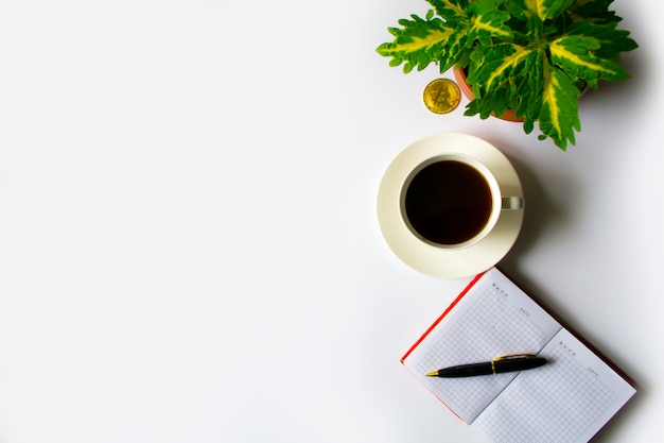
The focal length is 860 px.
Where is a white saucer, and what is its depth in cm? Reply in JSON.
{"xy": [441, 255], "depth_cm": 89.8}
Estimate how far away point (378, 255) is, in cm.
93.5
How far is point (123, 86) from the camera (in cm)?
96.9
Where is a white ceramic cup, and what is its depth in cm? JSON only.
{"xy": [453, 201], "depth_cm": 88.4}
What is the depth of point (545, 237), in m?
0.909
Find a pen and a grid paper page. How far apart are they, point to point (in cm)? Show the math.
Pen: at (491, 367), depth ≈ 89.9 cm
Grid paper page: at (479, 343), depth ≈ 91.1 cm
Gap in the image plane ≈ 2.5 cm
Depth gap = 91.1 - 89.9 = 1.2 cm
Straight-line distance = √(gap in the image plane² + depth gap²) = √(2.5² + 1.2²) = 2.8 cm
